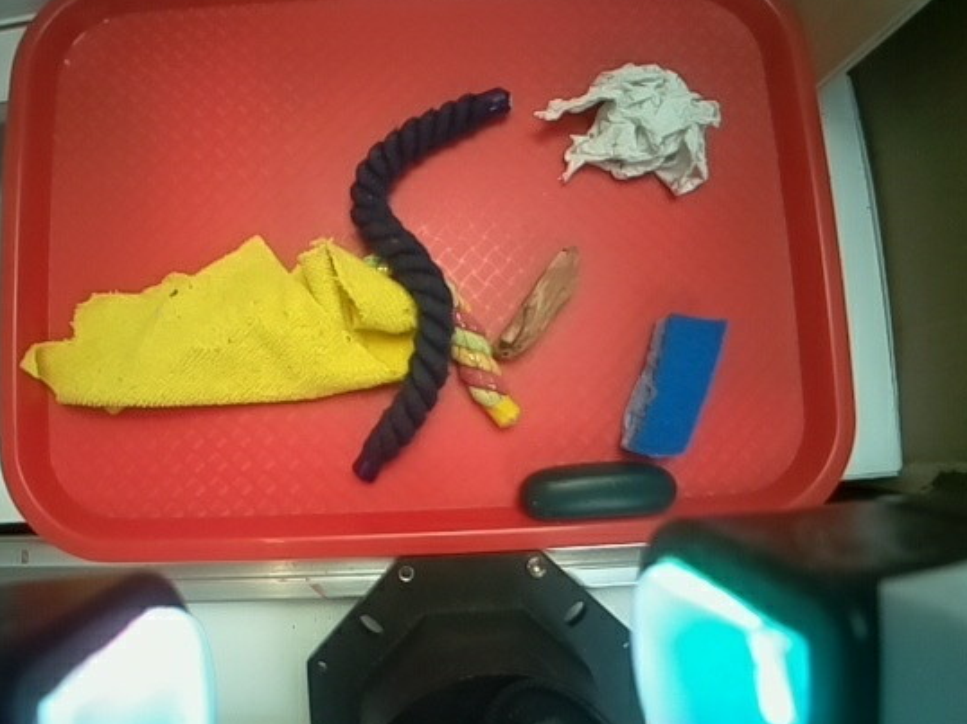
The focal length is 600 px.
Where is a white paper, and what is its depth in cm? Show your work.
Pixel: (638, 124)
Edge pixels: (620, 178), (635, 64)
Span in pixels = sqrt((635 - 620)**2 + (178 - 64)**2) = 115 px
Real span ~ 5.5 cm
Depth = focal length * real span / span in pixels = 600 * 5.5 / 115 = 28.7 cm
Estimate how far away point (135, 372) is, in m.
0.276
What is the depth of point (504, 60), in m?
0.307
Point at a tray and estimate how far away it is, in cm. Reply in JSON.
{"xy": [187, 121], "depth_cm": 30.0}
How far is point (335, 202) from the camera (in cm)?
29.8
